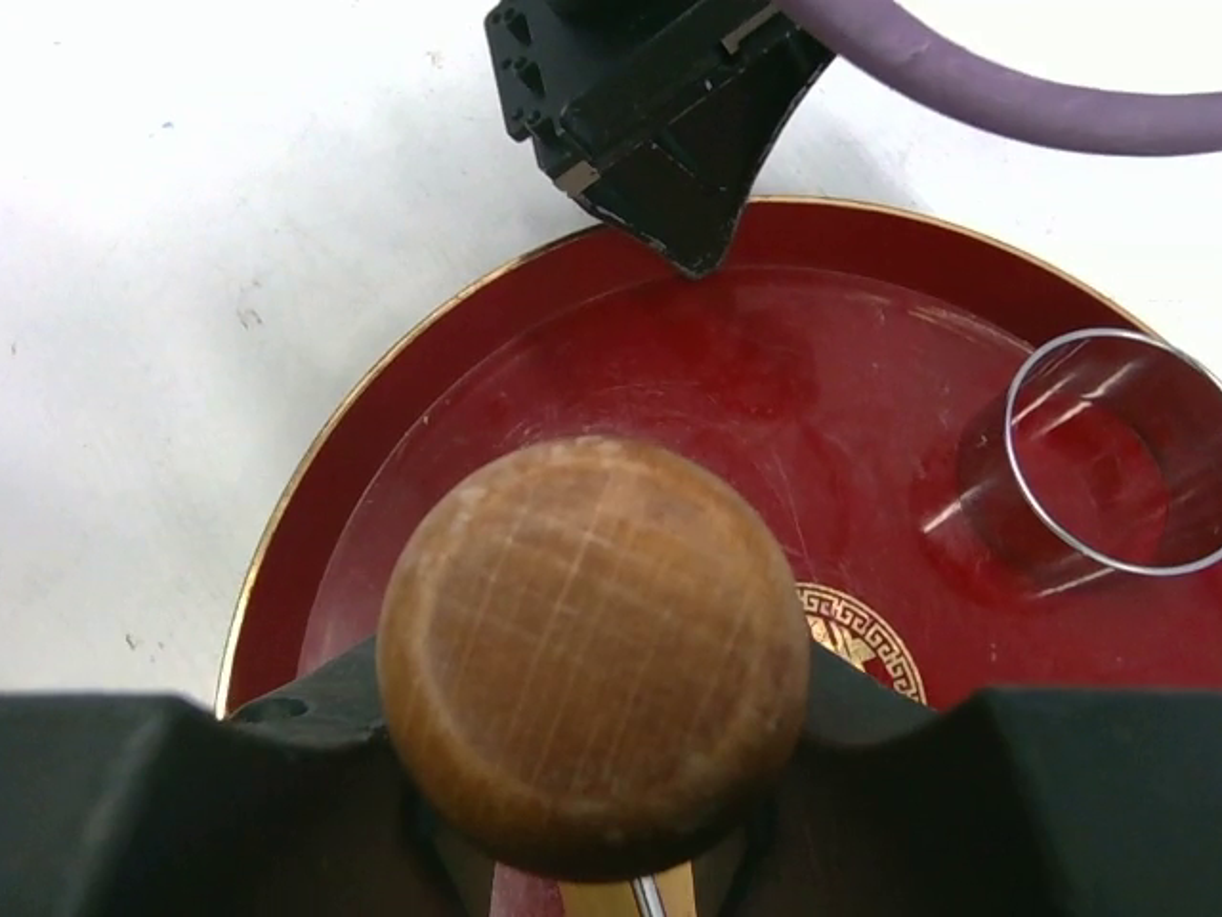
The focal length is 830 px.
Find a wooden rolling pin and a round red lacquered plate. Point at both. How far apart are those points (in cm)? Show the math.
Wooden rolling pin: at (592, 639), depth ≈ 7.2 cm
Round red lacquered plate: at (806, 367), depth ≈ 26.3 cm
Difference in the image plane ≈ 7.7 cm
Depth difference = 26.3 - 7.2 = 19.1 cm
Distance = √(difference in the image plane² + depth difference²) = √(7.7² + 19.1²) = 20.6 cm
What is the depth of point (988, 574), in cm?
24.2
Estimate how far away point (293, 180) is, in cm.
27.9
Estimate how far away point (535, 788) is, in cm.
6.8
